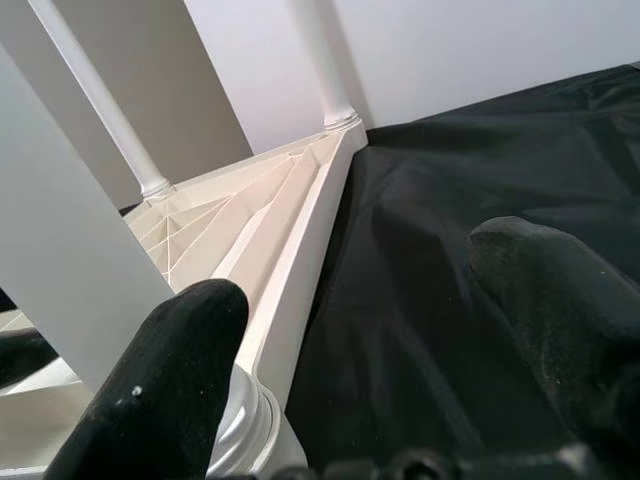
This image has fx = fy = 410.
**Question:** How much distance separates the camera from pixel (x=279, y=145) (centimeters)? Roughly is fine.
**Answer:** Its depth is about 66 centimeters.

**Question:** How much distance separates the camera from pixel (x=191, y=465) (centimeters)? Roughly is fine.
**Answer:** Its depth is about 7 centimeters.

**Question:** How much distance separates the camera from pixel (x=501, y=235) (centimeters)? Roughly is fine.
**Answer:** Its depth is about 9 centimeters.

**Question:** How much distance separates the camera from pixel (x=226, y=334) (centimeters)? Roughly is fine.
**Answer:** Its depth is about 9 centimeters.

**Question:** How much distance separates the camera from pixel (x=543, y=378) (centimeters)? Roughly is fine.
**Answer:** Its depth is about 8 centimeters.

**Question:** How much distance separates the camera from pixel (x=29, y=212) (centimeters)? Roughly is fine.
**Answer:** Its depth is about 10 centimeters.

